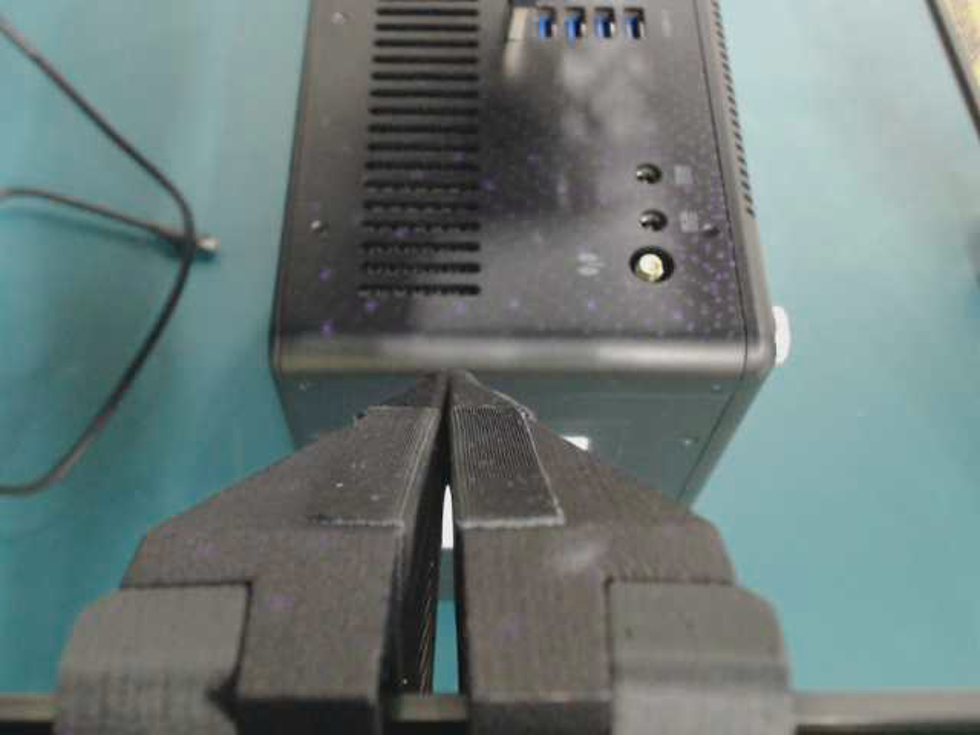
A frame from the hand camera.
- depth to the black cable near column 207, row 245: 0.466 m
